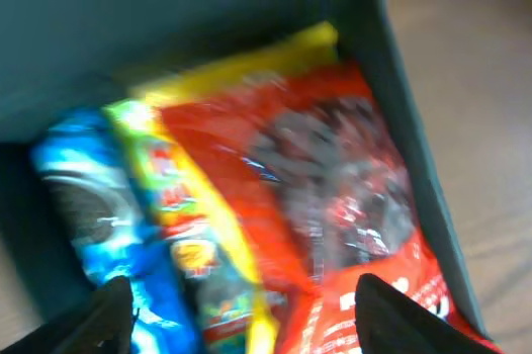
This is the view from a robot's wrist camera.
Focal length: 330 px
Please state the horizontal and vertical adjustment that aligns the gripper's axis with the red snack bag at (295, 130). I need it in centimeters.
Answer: right 2.3 cm, then up 3.4 cm
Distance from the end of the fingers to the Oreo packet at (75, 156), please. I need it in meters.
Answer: about 0.122 m
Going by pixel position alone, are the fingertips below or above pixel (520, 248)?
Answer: below
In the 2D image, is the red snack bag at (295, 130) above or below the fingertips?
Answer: above
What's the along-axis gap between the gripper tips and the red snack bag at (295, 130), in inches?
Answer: about 2.3 in
